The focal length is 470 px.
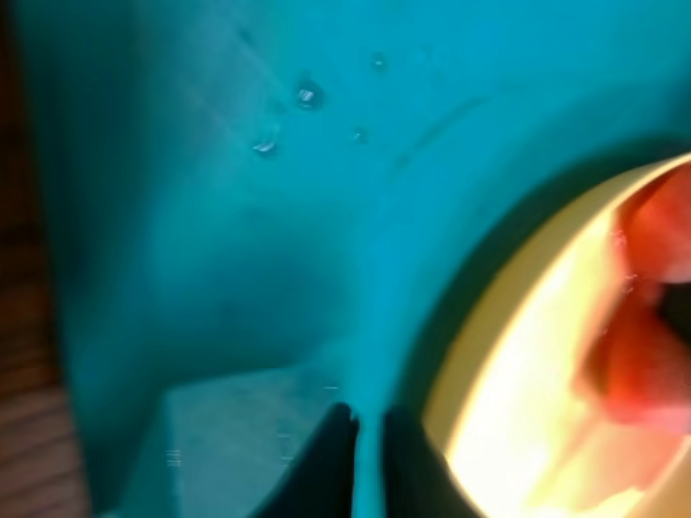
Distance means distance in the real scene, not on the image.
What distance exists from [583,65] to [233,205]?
9.8cm

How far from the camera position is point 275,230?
0.317ft

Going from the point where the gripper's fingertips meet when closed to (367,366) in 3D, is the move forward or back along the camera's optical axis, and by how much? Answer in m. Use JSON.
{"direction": "forward", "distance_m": 0.022}

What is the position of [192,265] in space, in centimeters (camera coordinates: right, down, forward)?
(-3.0, 0.1, 9.2)

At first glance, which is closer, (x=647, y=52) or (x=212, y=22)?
(x=212, y=22)

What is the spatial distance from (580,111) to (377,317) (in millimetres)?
79

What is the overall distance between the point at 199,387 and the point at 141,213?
0.039m

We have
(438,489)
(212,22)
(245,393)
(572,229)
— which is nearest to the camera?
(438,489)

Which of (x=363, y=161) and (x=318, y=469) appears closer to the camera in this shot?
(x=318, y=469)

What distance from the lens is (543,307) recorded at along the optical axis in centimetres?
13.4

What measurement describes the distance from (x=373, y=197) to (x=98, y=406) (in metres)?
0.070

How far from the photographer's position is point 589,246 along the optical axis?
0.135 m

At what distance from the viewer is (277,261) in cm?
9.9

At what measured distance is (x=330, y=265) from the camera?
104 millimetres

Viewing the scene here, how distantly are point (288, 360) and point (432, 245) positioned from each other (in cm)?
4.4

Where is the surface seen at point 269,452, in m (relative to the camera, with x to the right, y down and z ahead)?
(-0.018, 0.046, 0.113)

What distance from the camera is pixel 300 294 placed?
103 millimetres

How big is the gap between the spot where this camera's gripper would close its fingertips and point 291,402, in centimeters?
2.3

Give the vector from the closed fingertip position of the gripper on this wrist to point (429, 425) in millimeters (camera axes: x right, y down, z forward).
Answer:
(19, 12, 33)

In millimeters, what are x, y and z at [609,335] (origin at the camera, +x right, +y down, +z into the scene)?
(87, 25, 149)

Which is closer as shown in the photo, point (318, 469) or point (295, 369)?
point (318, 469)

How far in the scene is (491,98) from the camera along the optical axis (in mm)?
110

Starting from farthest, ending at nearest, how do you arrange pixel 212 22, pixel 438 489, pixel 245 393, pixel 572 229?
pixel 572 229, pixel 245 393, pixel 212 22, pixel 438 489

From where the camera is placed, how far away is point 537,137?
0.119 metres

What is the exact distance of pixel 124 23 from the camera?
0.077 metres

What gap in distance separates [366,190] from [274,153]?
22 millimetres

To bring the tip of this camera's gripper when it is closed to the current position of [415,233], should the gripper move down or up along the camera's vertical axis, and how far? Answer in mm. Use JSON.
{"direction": "up", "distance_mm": 40}
